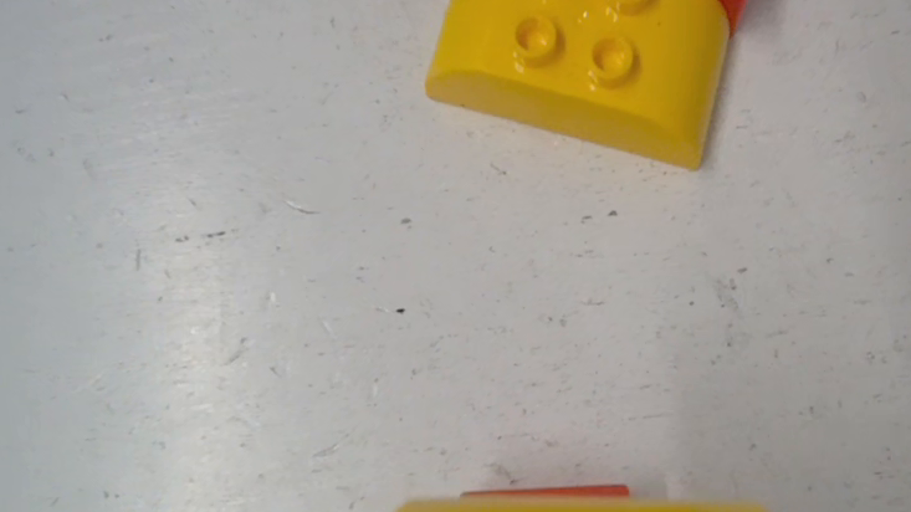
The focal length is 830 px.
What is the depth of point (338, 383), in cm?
17.5
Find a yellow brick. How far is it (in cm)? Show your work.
Location: (582, 45)
Opposite edges: (451, 6), (718, 79)
Span in pixels = √((718 - 451)² + (79 - 6)²) = 277 px
True span ≈ 5.8 cm
Depth = focal length · true span / span in pixels = 830 · 5.8 / 277 = 17.4 cm
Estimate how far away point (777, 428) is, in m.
0.17
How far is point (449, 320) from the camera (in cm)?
17.8
